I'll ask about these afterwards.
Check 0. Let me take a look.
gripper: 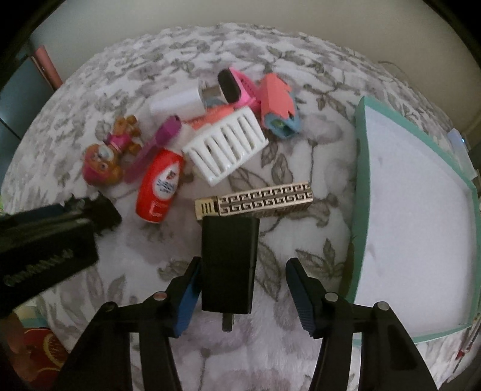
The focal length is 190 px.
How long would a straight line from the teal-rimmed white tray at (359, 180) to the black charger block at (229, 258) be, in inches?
4.7
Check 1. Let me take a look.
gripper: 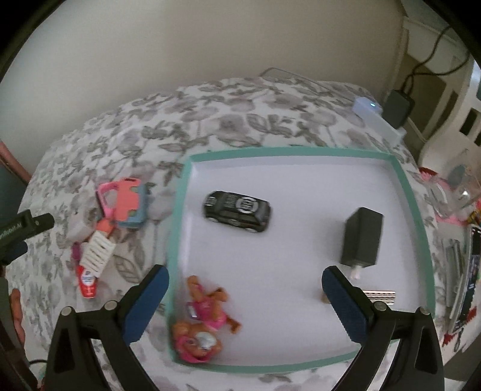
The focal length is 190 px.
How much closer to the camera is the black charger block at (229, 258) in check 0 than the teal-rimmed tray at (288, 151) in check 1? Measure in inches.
4.9
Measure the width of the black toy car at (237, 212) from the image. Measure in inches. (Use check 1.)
1.3
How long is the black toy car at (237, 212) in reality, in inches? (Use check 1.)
2.8
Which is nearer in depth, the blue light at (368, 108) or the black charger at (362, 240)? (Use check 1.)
black charger
